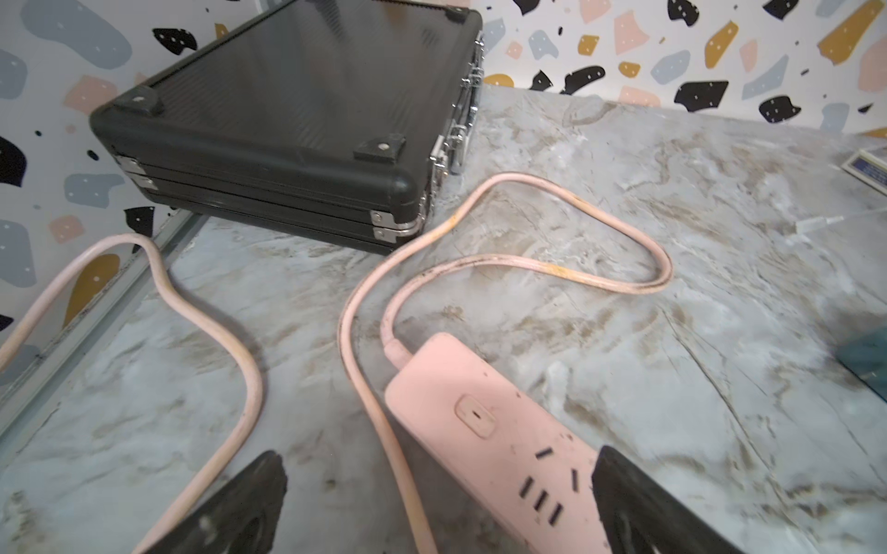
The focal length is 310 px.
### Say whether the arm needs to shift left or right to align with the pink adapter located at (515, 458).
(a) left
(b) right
b

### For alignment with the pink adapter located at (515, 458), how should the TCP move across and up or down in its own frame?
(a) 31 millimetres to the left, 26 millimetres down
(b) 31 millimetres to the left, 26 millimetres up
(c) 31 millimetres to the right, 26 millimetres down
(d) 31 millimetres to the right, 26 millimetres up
c

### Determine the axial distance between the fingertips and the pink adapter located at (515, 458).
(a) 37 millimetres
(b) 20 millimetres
b

